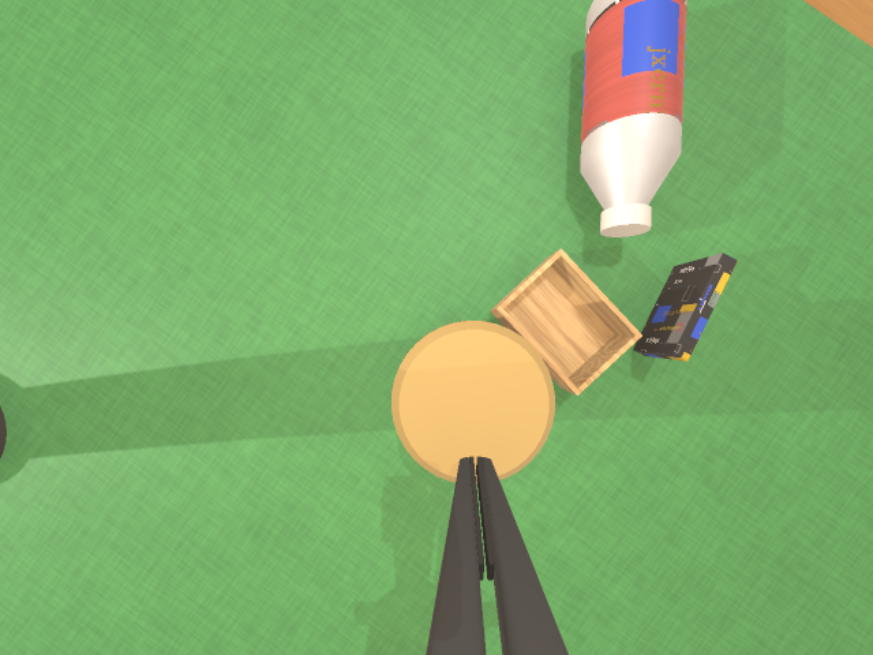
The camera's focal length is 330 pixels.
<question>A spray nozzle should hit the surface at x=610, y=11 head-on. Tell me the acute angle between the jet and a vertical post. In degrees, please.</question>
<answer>54</answer>
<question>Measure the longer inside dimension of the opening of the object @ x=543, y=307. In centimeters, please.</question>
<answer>7.4</answer>
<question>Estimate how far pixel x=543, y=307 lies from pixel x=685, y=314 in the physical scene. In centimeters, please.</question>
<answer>8.8</answer>
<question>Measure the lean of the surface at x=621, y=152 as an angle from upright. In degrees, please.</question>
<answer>45</answer>
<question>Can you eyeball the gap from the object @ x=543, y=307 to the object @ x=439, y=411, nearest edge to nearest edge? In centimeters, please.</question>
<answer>1.2</answer>
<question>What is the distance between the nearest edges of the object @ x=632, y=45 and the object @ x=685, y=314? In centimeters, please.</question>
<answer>4.2</answer>
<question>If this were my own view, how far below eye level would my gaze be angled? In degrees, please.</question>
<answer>89</answer>
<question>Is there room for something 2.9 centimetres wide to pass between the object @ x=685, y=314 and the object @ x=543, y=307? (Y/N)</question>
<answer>N.</answer>
